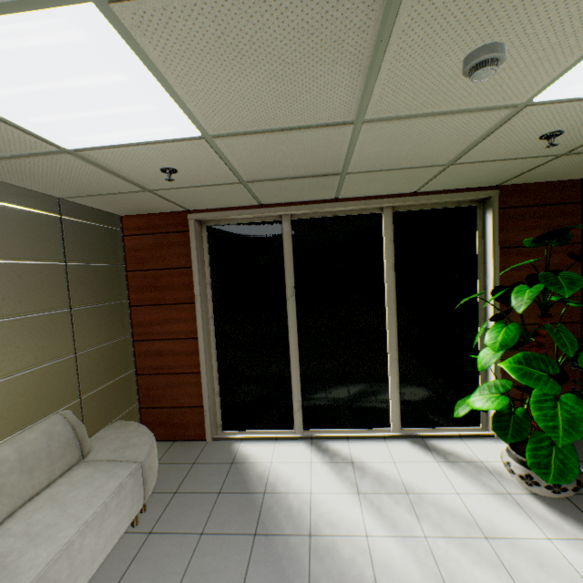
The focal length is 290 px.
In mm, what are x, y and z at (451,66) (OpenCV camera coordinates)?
(766, -1076, 1396)

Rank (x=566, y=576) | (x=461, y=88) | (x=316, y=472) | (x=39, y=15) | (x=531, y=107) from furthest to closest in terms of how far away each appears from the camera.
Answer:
(x=316, y=472)
(x=566, y=576)
(x=531, y=107)
(x=461, y=88)
(x=39, y=15)

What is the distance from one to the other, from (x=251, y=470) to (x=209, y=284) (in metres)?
2.48

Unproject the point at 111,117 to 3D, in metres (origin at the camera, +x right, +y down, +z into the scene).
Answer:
(-1.02, -0.99, 1.65)

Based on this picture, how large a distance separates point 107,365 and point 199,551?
233 cm

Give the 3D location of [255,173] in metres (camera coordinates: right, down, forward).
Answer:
(-0.33, -1.09, 2.70)

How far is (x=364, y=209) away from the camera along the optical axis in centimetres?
399

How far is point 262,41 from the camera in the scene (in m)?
1.18

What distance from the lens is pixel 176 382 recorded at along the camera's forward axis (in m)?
4.21

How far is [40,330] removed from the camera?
111 inches

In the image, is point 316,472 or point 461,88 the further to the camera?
point 316,472

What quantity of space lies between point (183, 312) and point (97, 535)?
2451mm

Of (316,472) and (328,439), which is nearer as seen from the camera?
(316,472)

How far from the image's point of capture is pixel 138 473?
2809 millimetres

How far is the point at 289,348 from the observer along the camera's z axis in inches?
166

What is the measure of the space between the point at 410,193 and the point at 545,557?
3705 mm

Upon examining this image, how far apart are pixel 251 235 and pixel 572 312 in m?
4.31

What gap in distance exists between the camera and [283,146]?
2156mm

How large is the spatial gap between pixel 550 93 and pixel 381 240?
94.4 inches

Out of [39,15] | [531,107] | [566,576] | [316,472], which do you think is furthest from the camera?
[316,472]

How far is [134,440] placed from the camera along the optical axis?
126 inches

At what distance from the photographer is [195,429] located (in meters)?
4.23

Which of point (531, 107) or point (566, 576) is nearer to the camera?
point (531, 107)
